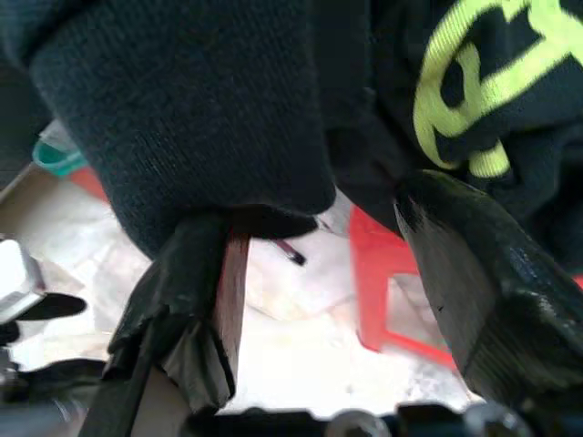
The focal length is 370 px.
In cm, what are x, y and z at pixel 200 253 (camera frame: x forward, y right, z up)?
(6.6, -1.6, -0.7)

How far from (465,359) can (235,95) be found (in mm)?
66

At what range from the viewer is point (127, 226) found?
8.3 cm

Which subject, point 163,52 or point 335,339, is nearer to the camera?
point 163,52

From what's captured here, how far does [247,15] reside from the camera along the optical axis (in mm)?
63

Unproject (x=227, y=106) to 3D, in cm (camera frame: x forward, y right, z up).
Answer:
(7.0, -1.2, 2.0)

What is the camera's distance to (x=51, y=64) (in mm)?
67

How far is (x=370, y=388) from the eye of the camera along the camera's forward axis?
68.0 centimetres

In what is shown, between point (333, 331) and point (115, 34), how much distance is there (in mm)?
756

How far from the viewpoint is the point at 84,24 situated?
0.208 feet

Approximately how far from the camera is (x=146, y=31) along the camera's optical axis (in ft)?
0.209

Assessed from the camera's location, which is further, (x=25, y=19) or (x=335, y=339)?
(x=335, y=339)

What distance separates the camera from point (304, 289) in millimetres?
834

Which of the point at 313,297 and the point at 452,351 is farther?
the point at 313,297

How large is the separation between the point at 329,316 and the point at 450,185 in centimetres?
73.8

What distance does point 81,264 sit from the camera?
36.43 inches
